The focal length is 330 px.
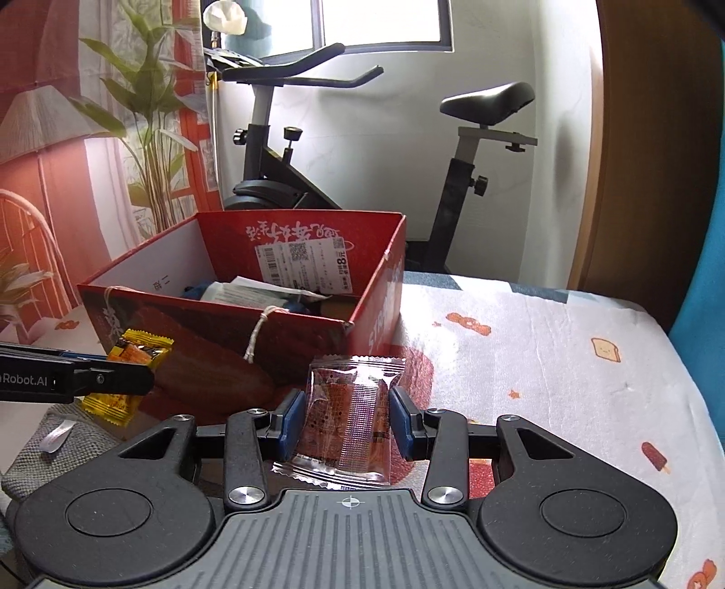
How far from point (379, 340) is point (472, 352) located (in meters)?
0.14

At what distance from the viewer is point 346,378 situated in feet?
0.48

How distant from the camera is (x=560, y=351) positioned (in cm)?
34.4

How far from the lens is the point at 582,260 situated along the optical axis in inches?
19.09

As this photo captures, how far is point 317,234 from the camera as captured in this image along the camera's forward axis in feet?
1.35

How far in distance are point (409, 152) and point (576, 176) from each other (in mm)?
628

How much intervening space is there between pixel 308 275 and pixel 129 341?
10.92 inches

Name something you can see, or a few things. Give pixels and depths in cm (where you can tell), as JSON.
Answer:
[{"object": "clear snack packet", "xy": [347, 422]}, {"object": "plant", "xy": [145, 118], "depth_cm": 56.0}, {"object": "white printed sheet", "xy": [567, 363], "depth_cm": 32.6}]

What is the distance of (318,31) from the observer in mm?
971

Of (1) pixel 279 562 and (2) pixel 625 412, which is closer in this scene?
(1) pixel 279 562

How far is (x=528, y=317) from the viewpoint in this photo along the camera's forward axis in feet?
1.33

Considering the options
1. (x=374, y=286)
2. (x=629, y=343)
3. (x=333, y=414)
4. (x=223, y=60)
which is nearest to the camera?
(x=333, y=414)

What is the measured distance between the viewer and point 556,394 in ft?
0.95

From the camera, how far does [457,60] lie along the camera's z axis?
0.81 meters

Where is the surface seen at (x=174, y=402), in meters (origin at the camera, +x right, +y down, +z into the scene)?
(-0.180, 0.090, 0.314)

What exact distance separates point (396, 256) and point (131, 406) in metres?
0.27

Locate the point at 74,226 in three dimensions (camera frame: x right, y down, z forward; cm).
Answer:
(-51.7, -17.2, 47.4)

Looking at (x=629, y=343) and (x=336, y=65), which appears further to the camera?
(x=336, y=65)
